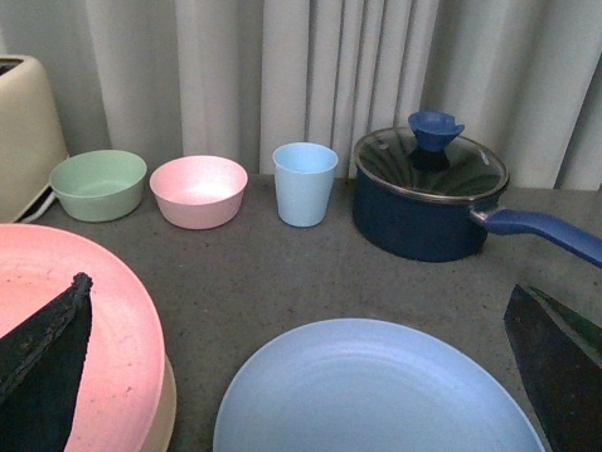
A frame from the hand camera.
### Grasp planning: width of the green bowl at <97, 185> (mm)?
Roughly 110 mm.

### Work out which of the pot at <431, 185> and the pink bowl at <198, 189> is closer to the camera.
The pot.

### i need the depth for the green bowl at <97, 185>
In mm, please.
Roughly 657 mm.

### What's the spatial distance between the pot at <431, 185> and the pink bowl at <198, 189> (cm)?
Roughly 28.5 cm.

